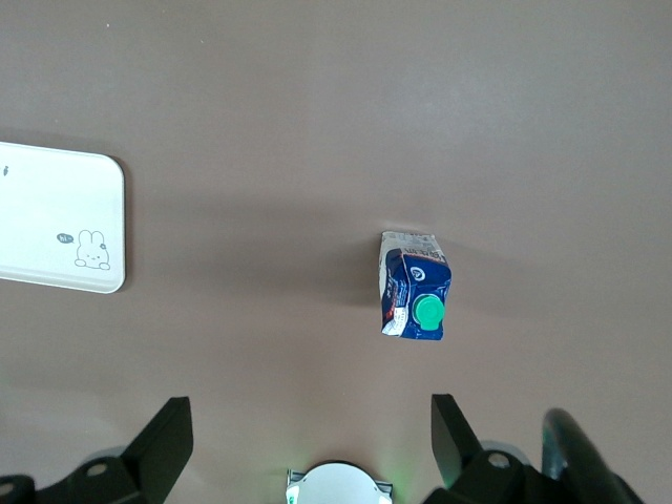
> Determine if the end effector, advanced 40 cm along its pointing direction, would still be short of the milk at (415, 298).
No.
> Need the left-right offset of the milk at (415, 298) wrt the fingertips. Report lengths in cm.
Roughly 9.2 cm to the right.
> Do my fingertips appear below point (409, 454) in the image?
No.
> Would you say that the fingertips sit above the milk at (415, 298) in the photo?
No.
